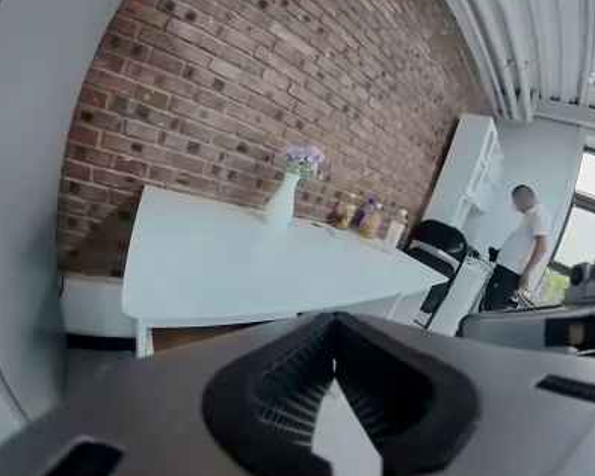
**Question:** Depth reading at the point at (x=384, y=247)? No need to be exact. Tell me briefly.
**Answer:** The depth is 117 centimeters.

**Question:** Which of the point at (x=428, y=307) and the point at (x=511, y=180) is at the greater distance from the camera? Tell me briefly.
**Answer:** The point at (x=511, y=180) is more distant.

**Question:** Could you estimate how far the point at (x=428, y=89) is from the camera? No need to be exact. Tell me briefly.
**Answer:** Somewhere near 118 centimeters.

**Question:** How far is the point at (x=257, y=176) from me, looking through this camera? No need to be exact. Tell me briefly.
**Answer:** I'd estimate 92 centimeters.

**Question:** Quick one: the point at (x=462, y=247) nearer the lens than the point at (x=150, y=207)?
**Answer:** no

